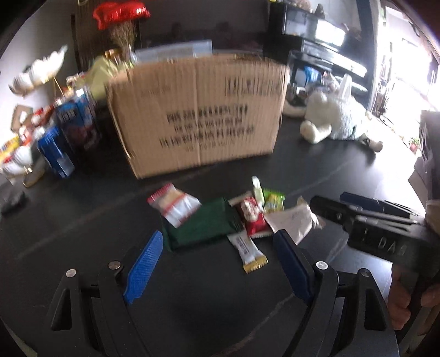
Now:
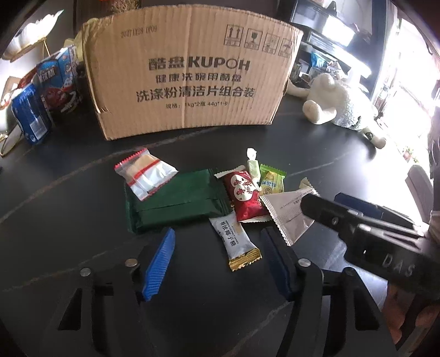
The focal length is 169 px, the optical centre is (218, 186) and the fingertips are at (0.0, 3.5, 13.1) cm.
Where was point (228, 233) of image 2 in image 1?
[241, 245]
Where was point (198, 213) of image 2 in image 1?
[218, 232]
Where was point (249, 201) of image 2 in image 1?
[255, 221]
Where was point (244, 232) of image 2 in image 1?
[253, 244]
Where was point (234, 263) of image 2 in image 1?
[247, 267]
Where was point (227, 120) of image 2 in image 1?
[234, 155]
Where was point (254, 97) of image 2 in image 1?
[254, 133]
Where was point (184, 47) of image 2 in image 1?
[194, 102]
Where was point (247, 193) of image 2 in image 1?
[254, 215]
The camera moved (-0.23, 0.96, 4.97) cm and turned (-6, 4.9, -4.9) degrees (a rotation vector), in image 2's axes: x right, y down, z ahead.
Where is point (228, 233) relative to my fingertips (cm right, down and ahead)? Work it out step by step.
Same point in image 1: (241, 245)
Lens distortion: small
With the camera's turn undone = (241, 245) rotated by (6, -4.9, 4.9) degrees = (222, 227)
Parallax in x = 222 − 228 = -6 px, too small to triangulate
Depth by eye ≈ 13.3 cm
Right of the camera = (x − centre x) × depth ÷ focal length = (228 − 218) × 13.3 ÷ 169 = 0.8 cm
Down from the camera = (y − centre y) × depth ÷ focal length = (233 − 186) × 13.3 ÷ 169 = 3.7 cm
Offset = (right, down, depth) − fingertips = (0.8, 3.7, 13.3) − (0.0, 3.5, 13.1) = (0.8, 0.2, 0.2) cm
Between the fingers? yes
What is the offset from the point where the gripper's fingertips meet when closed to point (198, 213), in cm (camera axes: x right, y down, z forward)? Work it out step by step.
Same point in image 1: (218, 232)
Lens distortion: small
With the camera's turn undone = (218, 232) rotated by (6, -4.9, 4.9) degrees = (201, 213)
Parallax in x = 201 − 198 = 3 px, too small to triangulate
Depth by eye ≈ 14.0 cm
Right of the camera = (x − centre x) × depth ÷ focal length = (198 − 218) × 14.0 ÷ 169 = -1.7 cm
Down from the camera = (y − centre y) × depth ÷ focal length = (213 − 186) × 14.0 ÷ 169 = 2.2 cm
Offset = (right, down, depth) − fingertips = (-1.7, 2.2, 14.0) − (0.0, 3.5, 13.1) = (-1.7, -1.3, 0.9) cm
Between the fingers? maybe
